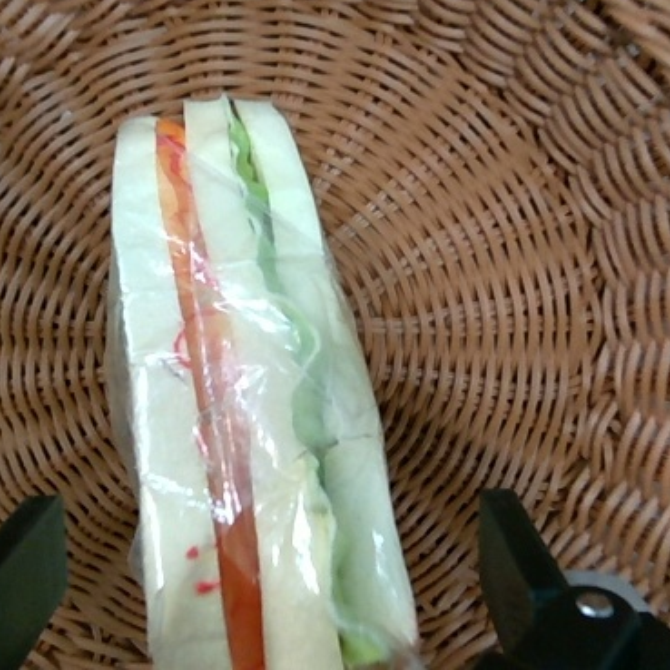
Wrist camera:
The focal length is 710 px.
### Should the camera pan right to bring the wicker basket at pixel (558,220) to the centre of the shot?
yes

### If you swept your gaze across the photo from one side edge to the other, which edge, right or left, should you start from to reach the wicker basket at pixel (558,220) as early as possible?
right

